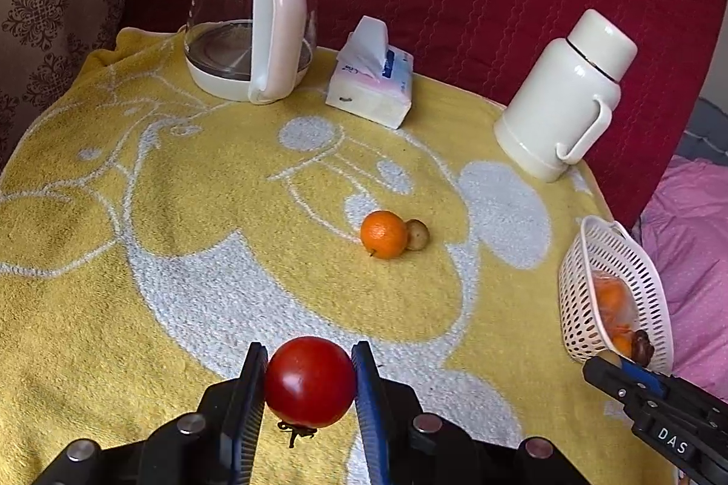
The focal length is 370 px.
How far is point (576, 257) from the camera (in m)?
0.29
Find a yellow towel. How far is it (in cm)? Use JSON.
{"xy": [162, 226], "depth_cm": 27.9}
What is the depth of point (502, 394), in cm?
26.3
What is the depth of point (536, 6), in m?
0.64
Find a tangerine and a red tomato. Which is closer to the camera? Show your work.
Tangerine: at (384, 237), depth ≈ 28.5 cm
Red tomato: at (311, 378), depth ≈ 10.4 cm
Comparison: 10.4 < 28.5
Closer: red tomato
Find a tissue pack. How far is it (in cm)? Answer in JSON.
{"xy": [371, 78], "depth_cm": 37.1}
